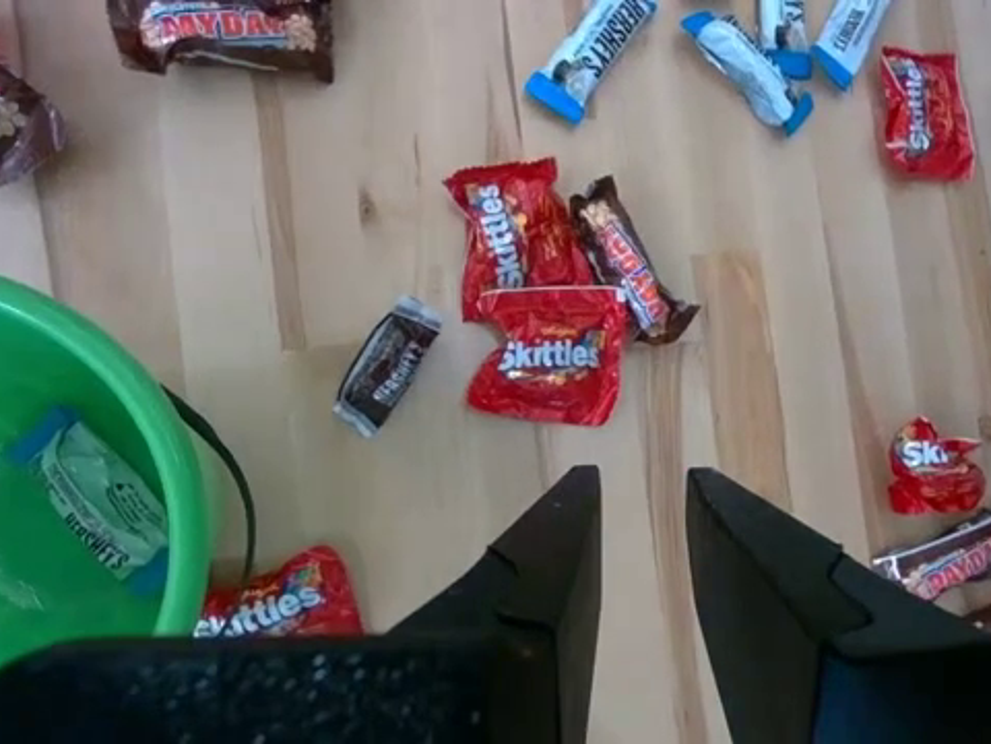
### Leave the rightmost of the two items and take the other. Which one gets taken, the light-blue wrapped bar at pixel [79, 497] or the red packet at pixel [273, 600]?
the light-blue wrapped bar

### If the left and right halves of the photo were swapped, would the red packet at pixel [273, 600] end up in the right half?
yes

